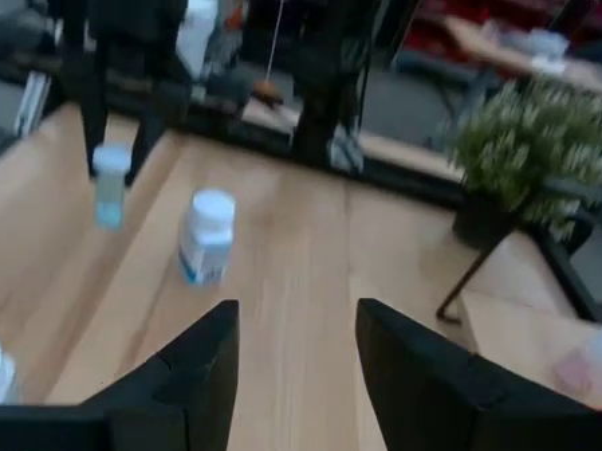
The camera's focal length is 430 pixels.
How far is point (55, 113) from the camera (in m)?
0.595
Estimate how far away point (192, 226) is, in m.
0.387
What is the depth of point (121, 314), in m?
0.374
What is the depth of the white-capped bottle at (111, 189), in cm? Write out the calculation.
Physical span ≈ 6.5 cm
Edges: (111, 144), (111, 228)
Span in pixels = 228 - 144 = 84 px
Depth = focal length * physical span / span in pixels = 430 * 6.5 / 84 = 33.3 cm
